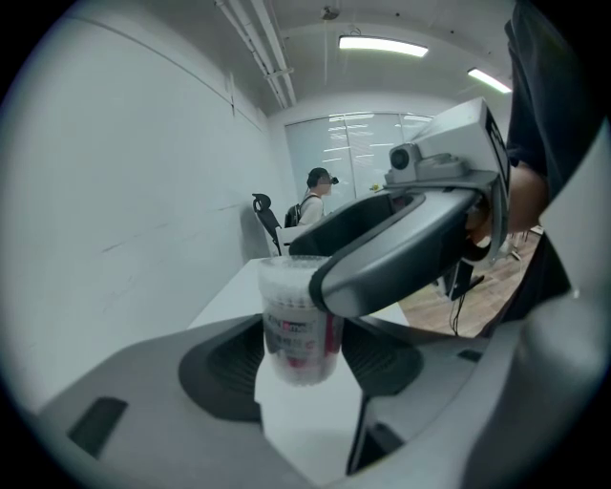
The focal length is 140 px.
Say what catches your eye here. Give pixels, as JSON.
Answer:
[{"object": "container", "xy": [298, 329]}]

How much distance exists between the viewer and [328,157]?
7.759ft

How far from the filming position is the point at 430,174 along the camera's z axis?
0.077 m

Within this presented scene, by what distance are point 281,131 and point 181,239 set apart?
8.522ft

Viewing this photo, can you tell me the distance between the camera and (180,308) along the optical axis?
1.747 feet

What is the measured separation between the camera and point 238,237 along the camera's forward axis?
112.2 cm

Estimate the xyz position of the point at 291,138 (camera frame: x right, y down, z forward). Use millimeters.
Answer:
(-228, -1946, 2262)

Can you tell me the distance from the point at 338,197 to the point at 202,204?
232.5cm

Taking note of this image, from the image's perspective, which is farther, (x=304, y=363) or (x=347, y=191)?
(x=347, y=191)

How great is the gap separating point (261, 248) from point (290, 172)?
1687mm

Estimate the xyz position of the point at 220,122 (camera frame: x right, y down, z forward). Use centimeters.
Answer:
(-71.1, -103.4, 89.5)

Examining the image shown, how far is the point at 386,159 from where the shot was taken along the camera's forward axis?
2.291 meters

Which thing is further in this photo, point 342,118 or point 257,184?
point 342,118

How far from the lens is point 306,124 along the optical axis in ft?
7.107

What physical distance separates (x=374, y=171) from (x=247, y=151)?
2.229m

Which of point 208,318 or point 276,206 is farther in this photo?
point 276,206

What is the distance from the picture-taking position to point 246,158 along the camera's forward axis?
1.355 metres

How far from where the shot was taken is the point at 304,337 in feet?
0.225
